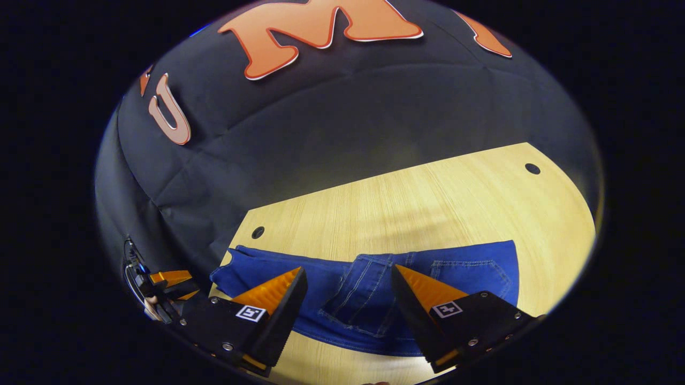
From the viewpoint, the point at (257,195) is farther than the point at (373,228) by approximately 20.6 centimetres.
From the point at (466,194) to the point at (235,148) it is 59.4 centimetres.
The difference in camera distance, the point at (436,178) minus the point at (480,208), is 11.6 centimetres.
Between the point at (225,262) and the point at (466,194), the more distant from the lens is the point at (225,262).
The distance between the lens and the point at (235,148) is 39.1 centimetres.
From the point at (480,208) to the point at (225,262) it is 75.1 centimetres.
A straight line from the point at (373,228) to the point at (257,195) would be 42.8 centimetres long.
